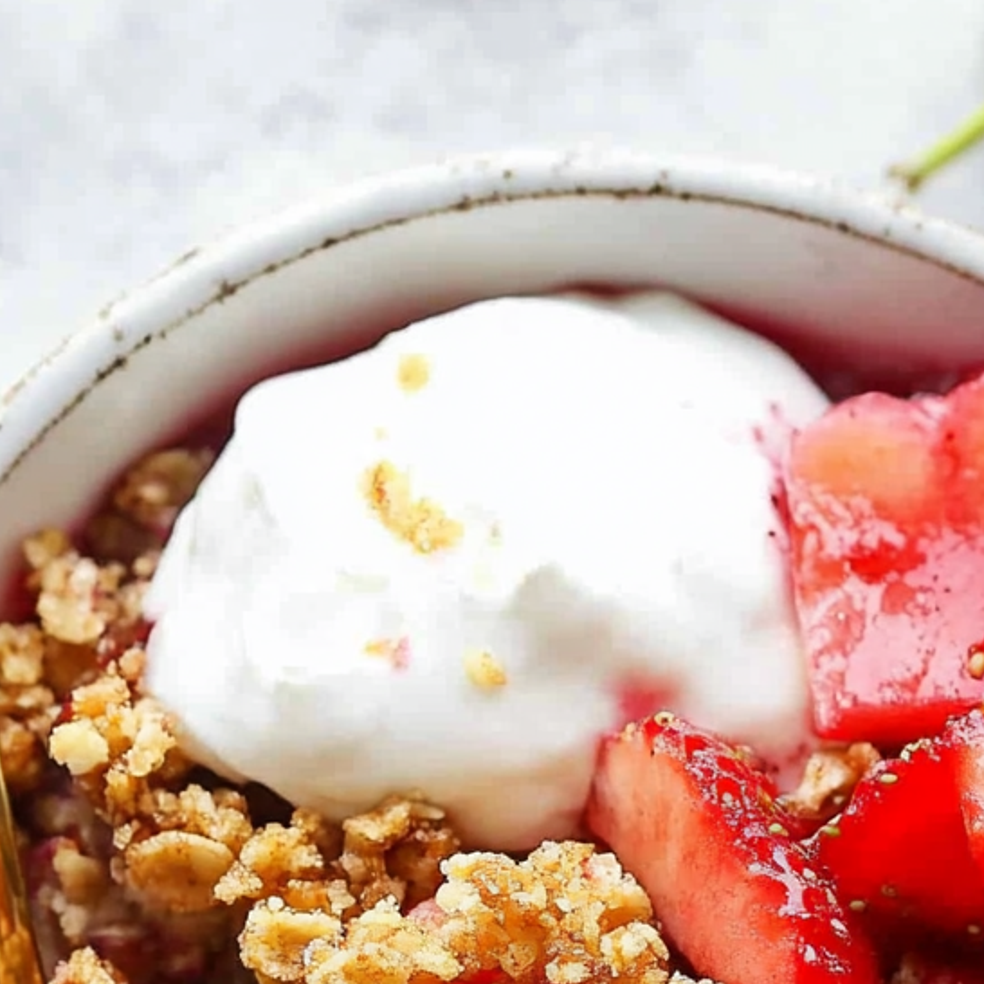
How broad is the whipped cream dollop in centimeters?
5.5

